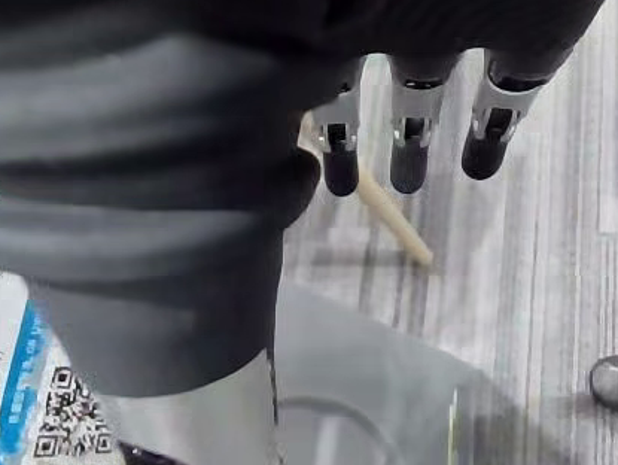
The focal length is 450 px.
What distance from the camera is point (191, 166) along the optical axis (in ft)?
0.165

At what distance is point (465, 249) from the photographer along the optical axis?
633 millimetres

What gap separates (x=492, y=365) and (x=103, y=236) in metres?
0.600

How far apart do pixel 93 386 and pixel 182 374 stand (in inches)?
0.52

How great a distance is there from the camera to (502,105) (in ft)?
0.440

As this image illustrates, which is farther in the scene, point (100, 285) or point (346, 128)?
point (346, 128)

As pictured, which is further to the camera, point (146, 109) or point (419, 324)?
point (419, 324)

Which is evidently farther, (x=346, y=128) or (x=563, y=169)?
(x=563, y=169)

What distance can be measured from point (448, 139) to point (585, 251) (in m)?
0.268

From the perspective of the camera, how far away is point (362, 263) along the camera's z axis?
70.7 centimetres

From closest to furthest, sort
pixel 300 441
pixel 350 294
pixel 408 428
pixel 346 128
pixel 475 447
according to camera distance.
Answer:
pixel 346 128 → pixel 300 441 → pixel 408 428 → pixel 475 447 → pixel 350 294

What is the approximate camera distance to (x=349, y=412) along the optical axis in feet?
0.871

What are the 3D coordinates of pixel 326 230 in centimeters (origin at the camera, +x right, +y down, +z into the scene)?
(3.1, -0.3, 76.2)

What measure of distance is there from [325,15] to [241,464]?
6.5 cm

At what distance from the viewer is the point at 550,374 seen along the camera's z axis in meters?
0.524

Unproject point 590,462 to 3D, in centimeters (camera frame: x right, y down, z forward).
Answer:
(32.4, 26.5, 47.4)

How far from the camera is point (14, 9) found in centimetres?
4.2

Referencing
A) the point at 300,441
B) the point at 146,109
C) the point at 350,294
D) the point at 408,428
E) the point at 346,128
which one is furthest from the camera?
the point at 350,294

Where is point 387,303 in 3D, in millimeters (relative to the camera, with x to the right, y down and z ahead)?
(119, 106, 661)

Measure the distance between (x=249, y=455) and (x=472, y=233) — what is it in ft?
2.029

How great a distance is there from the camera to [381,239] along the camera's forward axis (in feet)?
2.314

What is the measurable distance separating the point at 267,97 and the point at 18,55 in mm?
23

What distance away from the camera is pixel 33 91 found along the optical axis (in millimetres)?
46
